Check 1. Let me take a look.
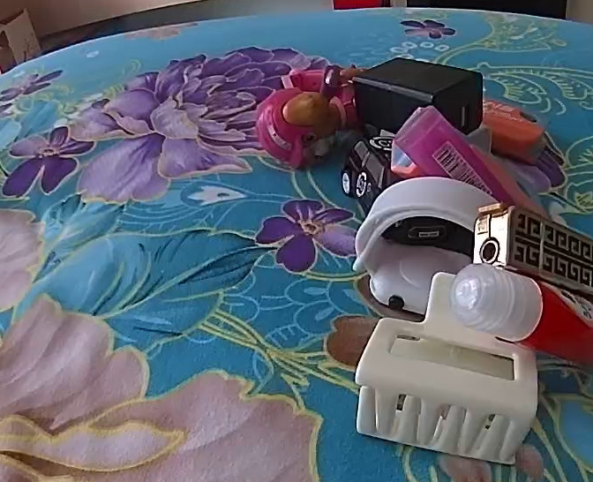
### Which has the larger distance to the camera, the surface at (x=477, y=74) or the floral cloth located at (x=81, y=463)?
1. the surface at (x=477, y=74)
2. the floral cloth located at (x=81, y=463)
1

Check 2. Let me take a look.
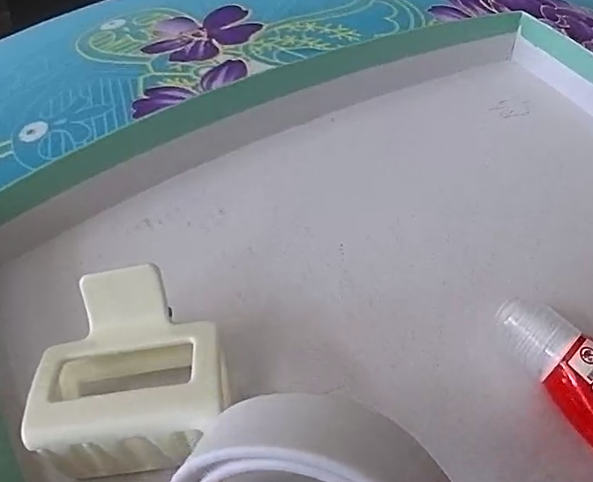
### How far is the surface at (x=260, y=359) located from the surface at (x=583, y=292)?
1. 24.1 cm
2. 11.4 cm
2

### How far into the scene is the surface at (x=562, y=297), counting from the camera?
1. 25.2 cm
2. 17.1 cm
2

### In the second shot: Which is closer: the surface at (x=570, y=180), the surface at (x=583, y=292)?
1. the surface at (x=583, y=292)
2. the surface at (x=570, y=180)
1

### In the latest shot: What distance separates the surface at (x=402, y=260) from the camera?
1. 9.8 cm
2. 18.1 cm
2

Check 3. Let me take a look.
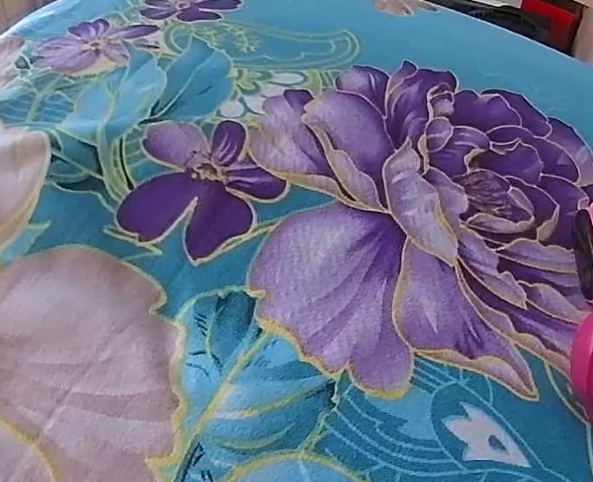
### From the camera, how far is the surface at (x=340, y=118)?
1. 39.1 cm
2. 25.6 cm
2

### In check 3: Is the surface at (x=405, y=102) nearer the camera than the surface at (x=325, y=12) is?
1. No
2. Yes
2

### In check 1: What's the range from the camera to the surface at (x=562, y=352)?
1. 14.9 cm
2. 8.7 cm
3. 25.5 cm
1

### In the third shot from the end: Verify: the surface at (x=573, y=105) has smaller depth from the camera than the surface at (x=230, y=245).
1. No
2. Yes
1

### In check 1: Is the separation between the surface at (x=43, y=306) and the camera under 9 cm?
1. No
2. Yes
1

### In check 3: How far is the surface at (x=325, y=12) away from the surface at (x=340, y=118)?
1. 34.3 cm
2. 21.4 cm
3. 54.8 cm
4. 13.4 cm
4

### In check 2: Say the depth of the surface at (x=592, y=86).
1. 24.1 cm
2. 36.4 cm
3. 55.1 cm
1

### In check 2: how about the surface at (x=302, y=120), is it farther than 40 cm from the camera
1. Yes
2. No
2

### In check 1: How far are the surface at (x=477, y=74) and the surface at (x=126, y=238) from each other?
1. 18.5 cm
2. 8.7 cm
1

